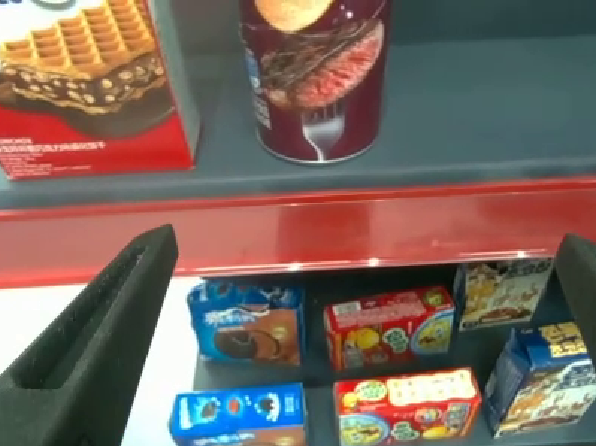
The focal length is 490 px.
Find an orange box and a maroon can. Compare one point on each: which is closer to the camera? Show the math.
Orange box: at (408, 407), depth ≈ 46.8 cm
Maroon can: at (315, 39), depth ≈ 19.6 cm
Depths: 19.6 < 46.8
Closer: maroon can
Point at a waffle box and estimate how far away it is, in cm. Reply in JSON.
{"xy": [63, 76], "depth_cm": 19.9}
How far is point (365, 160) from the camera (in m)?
0.238
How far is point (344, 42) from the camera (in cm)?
19.8
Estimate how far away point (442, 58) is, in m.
0.299
